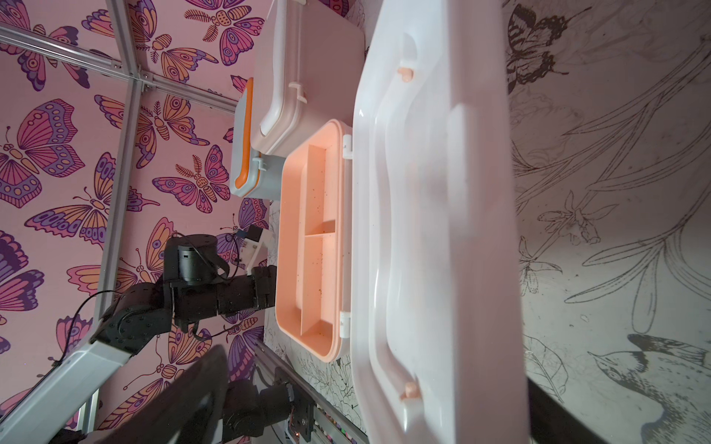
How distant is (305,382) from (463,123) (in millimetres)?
599

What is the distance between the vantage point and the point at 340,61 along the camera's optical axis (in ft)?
1.322

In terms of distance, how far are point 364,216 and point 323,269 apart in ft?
0.372

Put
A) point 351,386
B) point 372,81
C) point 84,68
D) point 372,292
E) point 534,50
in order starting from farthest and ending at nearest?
point 84,68, point 351,386, point 534,50, point 372,292, point 372,81

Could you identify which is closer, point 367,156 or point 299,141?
point 367,156

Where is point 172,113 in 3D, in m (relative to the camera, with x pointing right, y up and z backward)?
(-0.544, 0.302, -0.773)

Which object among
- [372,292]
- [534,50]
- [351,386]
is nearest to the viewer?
[372,292]

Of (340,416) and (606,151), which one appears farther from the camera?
(340,416)

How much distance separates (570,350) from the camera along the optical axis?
0.188 m

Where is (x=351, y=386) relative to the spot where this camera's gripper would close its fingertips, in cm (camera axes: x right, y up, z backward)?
(0.4, -20.2, -30.5)

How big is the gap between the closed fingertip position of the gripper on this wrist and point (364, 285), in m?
0.108

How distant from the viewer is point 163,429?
0.065 m

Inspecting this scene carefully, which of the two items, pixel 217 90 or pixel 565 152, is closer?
pixel 565 152

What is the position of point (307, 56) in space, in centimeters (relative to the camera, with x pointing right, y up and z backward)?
(-6.0, 21.8, -36.2)

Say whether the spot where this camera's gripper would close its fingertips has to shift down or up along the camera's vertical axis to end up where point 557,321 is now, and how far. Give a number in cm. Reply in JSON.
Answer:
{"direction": "down", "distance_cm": 2.6}

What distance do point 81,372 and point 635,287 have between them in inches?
22.87

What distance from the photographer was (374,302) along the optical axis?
0.196m

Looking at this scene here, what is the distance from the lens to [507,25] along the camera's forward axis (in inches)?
9.75

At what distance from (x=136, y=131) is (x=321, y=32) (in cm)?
65.1

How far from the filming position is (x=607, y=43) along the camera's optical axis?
0.611 feet

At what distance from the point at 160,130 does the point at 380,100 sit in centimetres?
83.5

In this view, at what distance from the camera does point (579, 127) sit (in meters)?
0.196

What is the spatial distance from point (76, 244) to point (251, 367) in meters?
0.571

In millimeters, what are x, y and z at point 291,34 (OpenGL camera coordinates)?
(-80, 243, -355)

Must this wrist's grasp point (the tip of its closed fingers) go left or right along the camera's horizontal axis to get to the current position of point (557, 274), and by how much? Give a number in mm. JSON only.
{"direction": "right", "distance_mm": 166}

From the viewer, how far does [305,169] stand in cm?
34.8

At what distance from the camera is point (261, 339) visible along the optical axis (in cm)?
84.4
